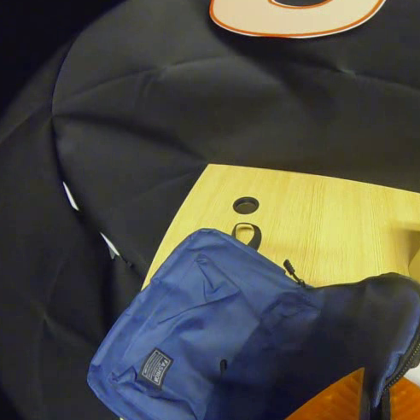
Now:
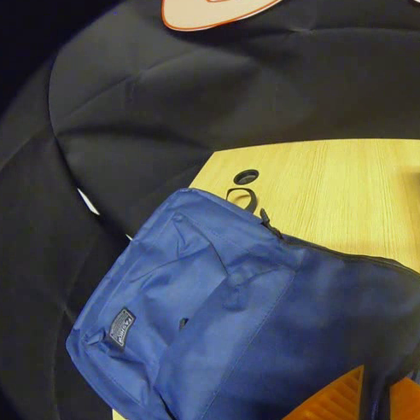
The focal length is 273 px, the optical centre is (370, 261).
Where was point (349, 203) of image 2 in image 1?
[346, 252]
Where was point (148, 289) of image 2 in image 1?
[180, 332]
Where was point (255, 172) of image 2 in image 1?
[255, 201]
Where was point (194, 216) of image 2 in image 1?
[218, 260]
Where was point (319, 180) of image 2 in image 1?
[318, 223]
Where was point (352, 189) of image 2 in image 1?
[348, 238]
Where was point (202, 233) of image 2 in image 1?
[230, 278]
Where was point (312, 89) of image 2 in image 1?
[331, 131]
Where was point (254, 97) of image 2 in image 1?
[272, 125]
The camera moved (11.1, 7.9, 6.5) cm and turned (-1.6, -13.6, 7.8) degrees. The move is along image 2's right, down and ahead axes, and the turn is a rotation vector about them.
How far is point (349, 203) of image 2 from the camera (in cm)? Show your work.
In image 1: (346, 252)
Lens distortion: too large to triangulate
Depth ≈ 46.3 cm
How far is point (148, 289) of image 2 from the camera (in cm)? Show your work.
In image 1: (180, 332)
Lens distortion: too large to triangulate
Depth ≈ 23.8 cm
